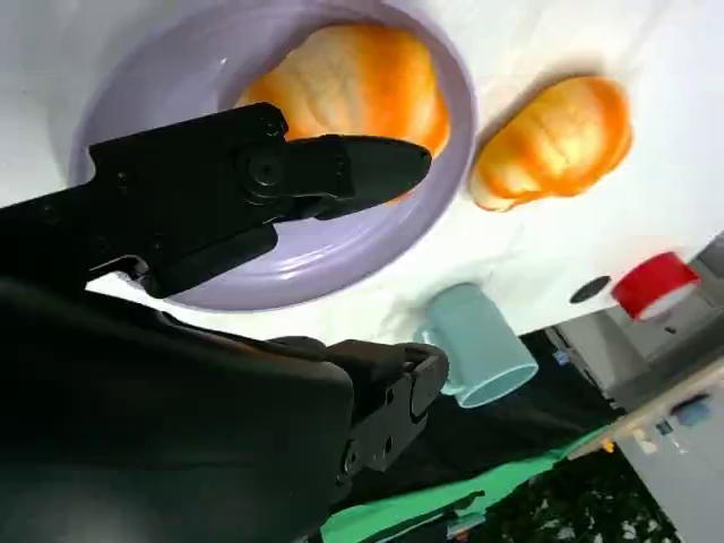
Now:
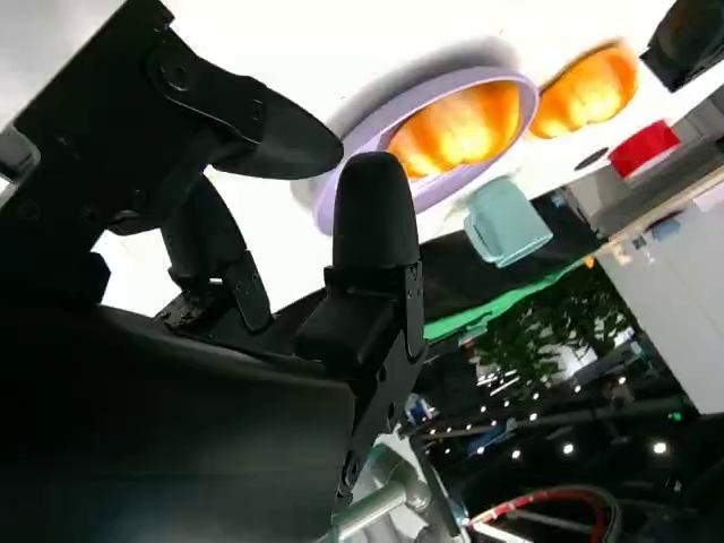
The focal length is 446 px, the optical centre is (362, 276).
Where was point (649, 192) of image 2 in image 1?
[669, 369]
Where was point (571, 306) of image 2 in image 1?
[593, 501]
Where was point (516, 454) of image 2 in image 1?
out of view
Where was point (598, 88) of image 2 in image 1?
[573, 118]
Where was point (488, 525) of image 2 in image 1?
out of view
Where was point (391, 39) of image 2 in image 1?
out of view
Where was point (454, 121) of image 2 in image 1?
[309, 71]
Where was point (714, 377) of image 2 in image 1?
out of view
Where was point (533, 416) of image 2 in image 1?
out of view
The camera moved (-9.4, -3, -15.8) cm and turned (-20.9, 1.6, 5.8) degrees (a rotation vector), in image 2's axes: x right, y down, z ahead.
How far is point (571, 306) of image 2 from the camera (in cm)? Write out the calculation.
Match in image 1: (593, 501)
Lens distortion: small
With the camera's turn undone = (593, 501) rotated by (20.9, -1.6, -5.8) degrees = (568, 300)
Disparity in y = 300 - 306 = -6 px, too small to triangulate
Depth ≈ 356.1 cm
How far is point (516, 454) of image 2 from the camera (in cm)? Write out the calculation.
Match in image 1: out of view, so can't triangulate
Depth ≈ 459.1 cm
